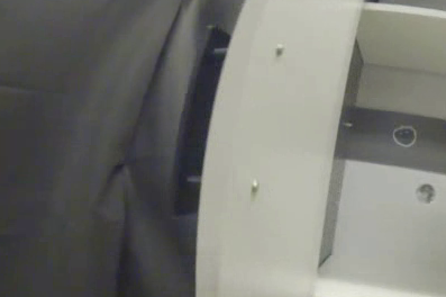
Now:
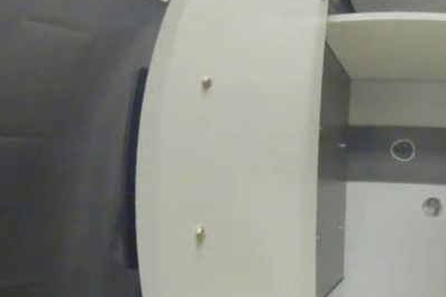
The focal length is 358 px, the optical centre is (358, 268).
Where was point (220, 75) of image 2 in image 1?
[286, 47]
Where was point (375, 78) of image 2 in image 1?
[388, 65]
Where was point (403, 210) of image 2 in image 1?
[398, 193]
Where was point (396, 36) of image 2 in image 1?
[419, 30]
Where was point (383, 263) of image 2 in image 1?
[372, 242]
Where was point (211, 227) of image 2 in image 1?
[259, 188]
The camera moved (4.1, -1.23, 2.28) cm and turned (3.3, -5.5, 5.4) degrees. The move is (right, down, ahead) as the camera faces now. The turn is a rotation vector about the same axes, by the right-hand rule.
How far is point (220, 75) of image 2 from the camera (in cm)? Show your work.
Same point in image 1: (286, 47)
Lens distortion: too large to triangulate
Depth by eye ≈ 17.9 cm
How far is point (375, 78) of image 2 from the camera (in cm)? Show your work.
Same point in image 1: (388, 65)
Lens distortion: too large to triangulate
Depth by eye ≈ 55.9 cm
